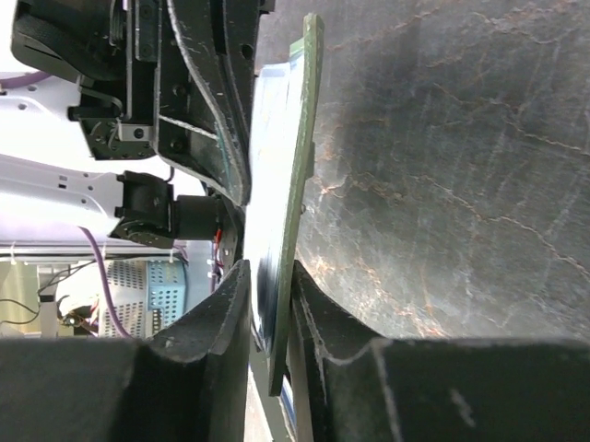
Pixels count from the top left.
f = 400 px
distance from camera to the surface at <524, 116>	0.14 m
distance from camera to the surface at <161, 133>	0.22 m
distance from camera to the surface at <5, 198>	0.39 m
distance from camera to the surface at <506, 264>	0.15 m
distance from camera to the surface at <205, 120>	0.20 m
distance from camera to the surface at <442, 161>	0.18 m
